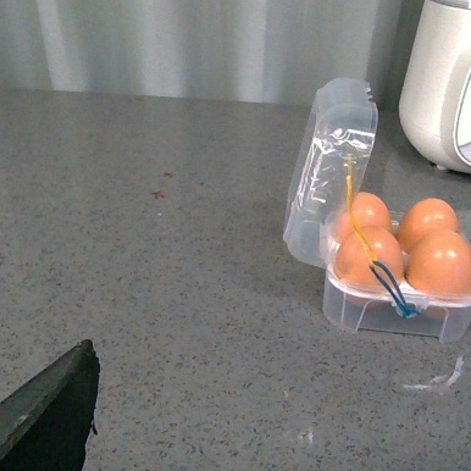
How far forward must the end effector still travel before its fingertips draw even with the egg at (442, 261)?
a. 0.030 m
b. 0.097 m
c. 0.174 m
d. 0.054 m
c. 0.174 m
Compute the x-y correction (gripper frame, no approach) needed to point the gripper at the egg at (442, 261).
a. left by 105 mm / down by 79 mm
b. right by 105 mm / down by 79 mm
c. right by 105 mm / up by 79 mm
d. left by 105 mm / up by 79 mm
b. right by 105 mm / down by 79 mm
